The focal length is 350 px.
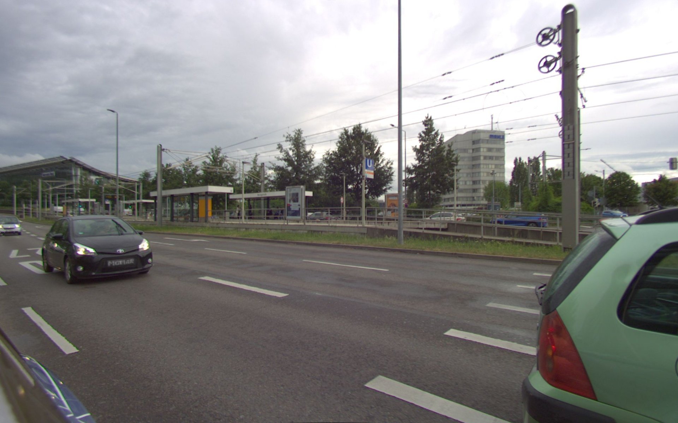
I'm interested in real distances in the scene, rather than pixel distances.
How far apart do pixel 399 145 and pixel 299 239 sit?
6.61 m

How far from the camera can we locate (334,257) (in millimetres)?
11579

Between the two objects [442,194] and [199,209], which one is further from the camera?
[442,194]

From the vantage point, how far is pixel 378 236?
52.4 ft

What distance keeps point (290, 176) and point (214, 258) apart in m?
41.5

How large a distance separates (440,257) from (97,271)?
29.8ft

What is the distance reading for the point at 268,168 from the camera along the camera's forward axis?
54326mm

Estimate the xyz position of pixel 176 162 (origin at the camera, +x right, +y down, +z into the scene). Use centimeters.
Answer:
(-1425, -421, 3193)

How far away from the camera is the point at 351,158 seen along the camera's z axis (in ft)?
144

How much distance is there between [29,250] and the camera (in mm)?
16342

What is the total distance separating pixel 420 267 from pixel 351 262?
6.72ft

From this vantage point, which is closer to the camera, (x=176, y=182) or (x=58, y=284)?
(x=58, y=284)

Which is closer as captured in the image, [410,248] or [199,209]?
[410,248]

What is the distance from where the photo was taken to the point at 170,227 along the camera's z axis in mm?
27980

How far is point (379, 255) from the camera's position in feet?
38.4

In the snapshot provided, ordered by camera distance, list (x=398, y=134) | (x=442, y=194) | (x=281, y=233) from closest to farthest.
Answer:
(x=398, y=134) < (x=281, y=233) < (x=442, y=194)

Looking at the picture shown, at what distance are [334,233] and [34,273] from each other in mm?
11519

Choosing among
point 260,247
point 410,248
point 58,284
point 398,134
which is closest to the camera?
point 58,284

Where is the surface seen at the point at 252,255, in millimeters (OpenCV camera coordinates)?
(-2904, 1551, 12568)

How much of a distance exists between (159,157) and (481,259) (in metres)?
28.6

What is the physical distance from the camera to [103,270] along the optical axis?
7.97 metres

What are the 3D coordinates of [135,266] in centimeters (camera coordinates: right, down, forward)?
(-470, 130, 836)

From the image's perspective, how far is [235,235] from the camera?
20454 millimetres
